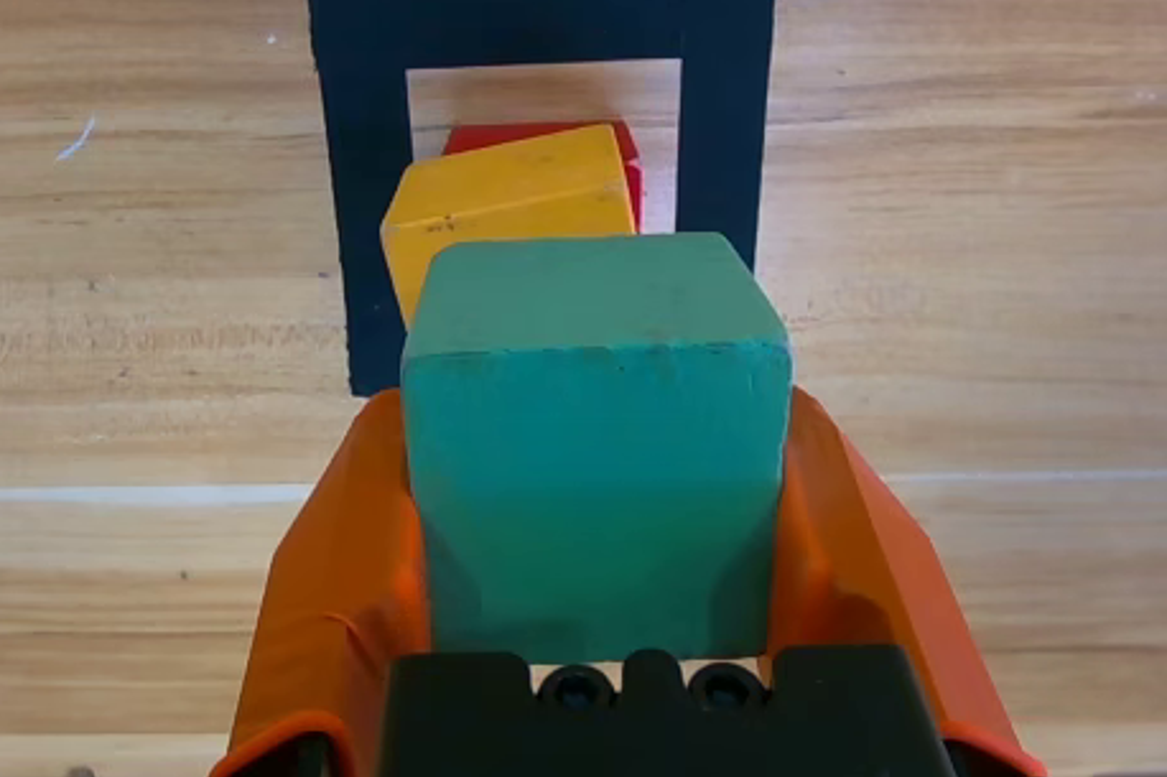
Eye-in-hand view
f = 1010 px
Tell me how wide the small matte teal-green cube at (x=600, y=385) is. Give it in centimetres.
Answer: 4.1 centimetres
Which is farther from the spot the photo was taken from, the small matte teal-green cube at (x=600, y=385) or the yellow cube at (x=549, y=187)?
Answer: the yellow cube
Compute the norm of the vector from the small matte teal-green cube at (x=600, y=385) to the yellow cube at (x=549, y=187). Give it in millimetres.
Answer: 66 millimetres
